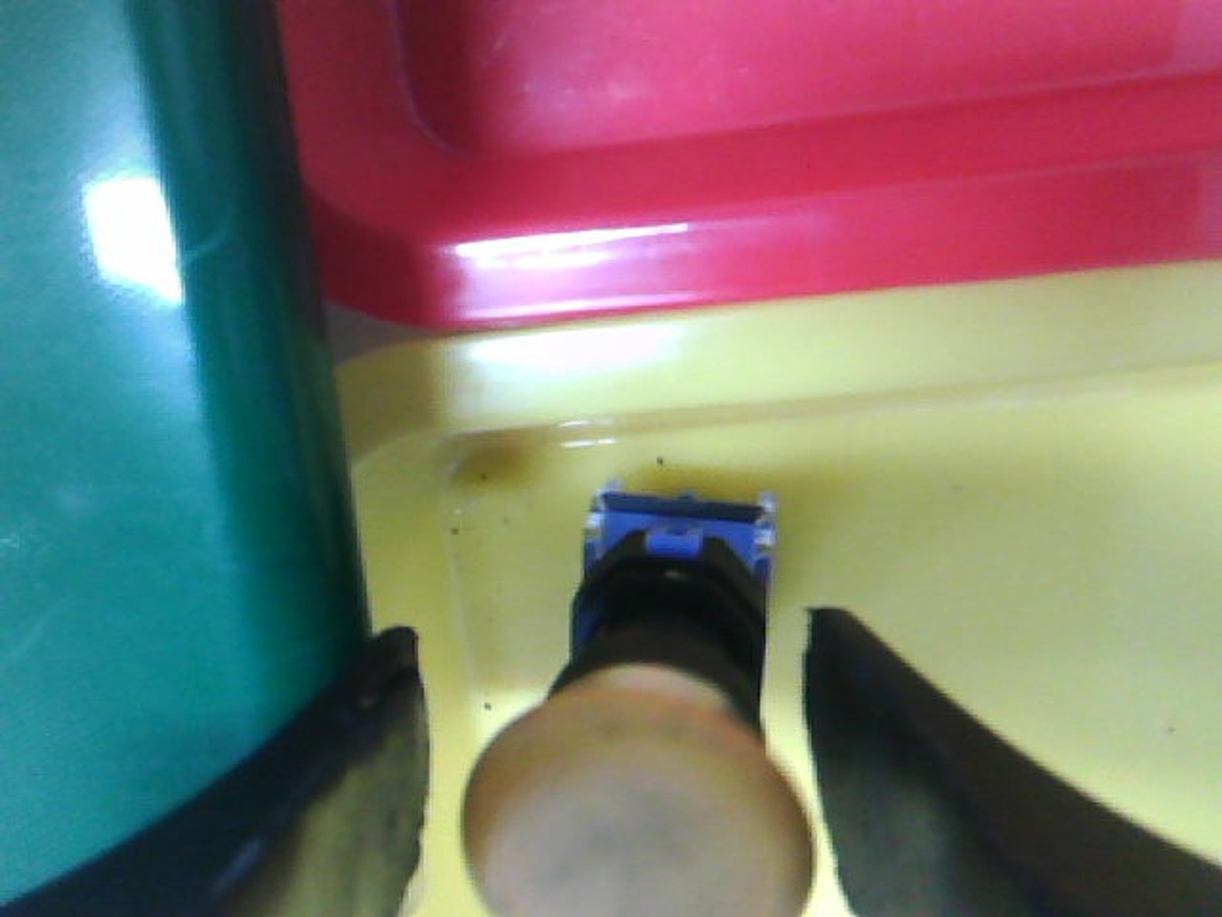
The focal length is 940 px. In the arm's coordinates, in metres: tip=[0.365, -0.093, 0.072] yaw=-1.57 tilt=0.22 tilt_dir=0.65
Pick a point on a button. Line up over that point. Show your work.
Button: pixel (659, 765)
Where the gripper would land: (629, 694)
Offset right in the picture ~ 0.005 m
Offset up in the picture ~ 0.001 m
Picture right, in the arm's axes = (cos(yaw), sin(yaw)) = (cos(-1.57), sin(-1.57)) = (0.001, -1.000)
Picture up, in the arm's axes = (-sin(yaw), cos(yaw)) = (1.000, 0.001)
Move = offset right * picture right + offset up * picture up = 0.005 * (0.001, -1.000) + 0.001 * (1.000, 0.001) = (0.001, -0.005) m
Goal = tip + move = (0.365, -0.093) + (0.001, -0.005) = (0.366, -0.098) m
Distance to move = sqrt(0.001**2 + (-0.005)**2) = 0.005 m
Lined up before the move (within 0.02 m)? 0.005 < 0.02, so yes
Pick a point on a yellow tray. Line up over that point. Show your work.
Yellow tray: pixel (993, 518)
Where the gripper would land: (629, 694)
Offset right in the picture ~ 0.057 m
Offset up in the picture ~ 0.006 m
Picture right, in the arm's axes = (cos(yaw), sin(yaw)) = (cos(-1.57), sin(-1.57)) = (0.001, -1.000)
Picture up, in the arm's axes = (-sin(yaw), cos(yaw)) = (1.000, 0.001)
Move = offset right * picture right + offset up * picture up = 0.057 * (0.001, -1.000) + 0.006 * (1.000, 0.001) = (0.006, -0.057) m
Goal = tip + move = (0.365, -0.093) + (0.006, -0.057) = (0.371, -0.150) m
Distance to move = sqrt(0.006**2 + (-0.057)**2) = 0.057 m
Lined up before the move (within 0.02 m)? 0.057 >= 0.02, so no
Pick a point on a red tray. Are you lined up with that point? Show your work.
Red tray: pixel (764, 172)
Where the gripper would land: (629, 694)
Offset right in the picture ~ 0.016 m
Offset up in the picture ~ 0.065 m
Picture right, in the arm's axes = (cos(yaw), sin(yaw)) = (cos(-1.57), sin(-1.57)) = (0.001, -1.000)
Picture up, in the arm's axes = (-sin(yaw), cos(yaw)) = (1.000, 0.001)
Move = offset right * picture right + offset up * picture up = 0.016 * (0.001, -1.000) + 0.065 * (1.000, 0.001) = (0.065, -0.016) m
Goal = tip + move = (0.365, -0.093) + (0.065, -0.016) = (0.430, -0.109) m
Distance to move = sqrt(0.065**2 + (-0.016)**2) = 0.067 m
Lined up (within 0.02 m)? 0.067 >= 0.02, so no
